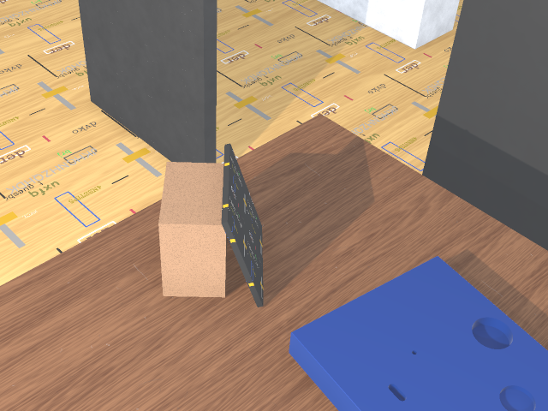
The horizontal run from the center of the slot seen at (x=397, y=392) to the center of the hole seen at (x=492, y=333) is 108mm.
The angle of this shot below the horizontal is 41°.
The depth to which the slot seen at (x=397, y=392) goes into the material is 7mm.
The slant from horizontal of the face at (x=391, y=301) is 0°.
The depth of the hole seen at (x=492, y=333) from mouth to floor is 11mm.
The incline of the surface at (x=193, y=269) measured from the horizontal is 90°.
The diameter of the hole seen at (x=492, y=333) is 34mm.
